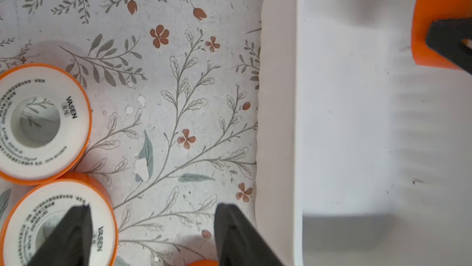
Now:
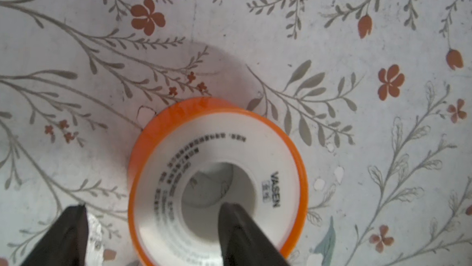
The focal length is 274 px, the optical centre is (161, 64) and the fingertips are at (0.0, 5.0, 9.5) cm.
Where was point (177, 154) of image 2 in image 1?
[2, 98]
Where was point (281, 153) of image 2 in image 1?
[70, 84]
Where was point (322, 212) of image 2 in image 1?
[137, 128]
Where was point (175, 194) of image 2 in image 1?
[5, 122]
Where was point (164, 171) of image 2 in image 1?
out of view
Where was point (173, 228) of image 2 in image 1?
[9, 144]
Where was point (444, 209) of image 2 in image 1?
[226, 109]
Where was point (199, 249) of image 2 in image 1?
[28, 154]
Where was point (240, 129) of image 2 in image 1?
[40, 75]
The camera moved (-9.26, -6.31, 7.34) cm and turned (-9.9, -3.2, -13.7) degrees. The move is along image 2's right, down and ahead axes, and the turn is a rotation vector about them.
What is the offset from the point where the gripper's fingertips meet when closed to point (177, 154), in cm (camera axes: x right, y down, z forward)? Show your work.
Match in image 1: (2, 98)
Lens distortion: small
With the camera's turn undone = (2, 98) rotated by (9.9, 3.2, 13.7) degrees = (23, 15)
Disparity in x = 23 - 177 = -154 px
Pixels from centre = 23 - 161 = -138 px
Depth = (focal length × move right - pixels from centre × move ahead) / disparity = (274 × (-9.26) - (-138) × 7.34) / (-154) = (-2537.24 - (-1012.92)) / (-154) = -1524.32 / (-154) = 9.9 cm
Right of the camera ≈ 0.6 cm
Down from the camera ≈ 3.1 cm
From the fingertips = (right, down, depth) - fingertips = (0.6, 3.1, 9.9) - (0.0, 5.0, 9.5) = (0.6, -1.9, 0.4) cm
Would the fingertips close on that exact spot? maybe
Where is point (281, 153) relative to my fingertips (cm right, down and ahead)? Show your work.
Match in image 1: (70, 84)
Lens distortion: small
With the camera's turn undone = (70, 84) rotated by (9.9, 3.2, 13.7) degrees = (89, 17)
Disparity in x = 89 - 281 = -192 px
Pixels from centre = 89 - 161 = -72 px
Depth = (focal length × move right - pixels from centre × move ahead) / disparity = (274 × (-9.26) - (-72) × 7.34) / (-192) = (-2537.24 - (-528.48)) / (-192) = -2008.76 / (-192) = 10.5 cm
Right of the camera ≈ 4.6 cm
Down from the camera ≈ 3.2 cm
From the fingertips = (right, down, depth) - fingertips = (4.6, 3.2, 10.5) - (0.0, 5.0, 9.5) = (4.6, -1.8, 1.0) cm
Would the fingertips close on that exact spot? no
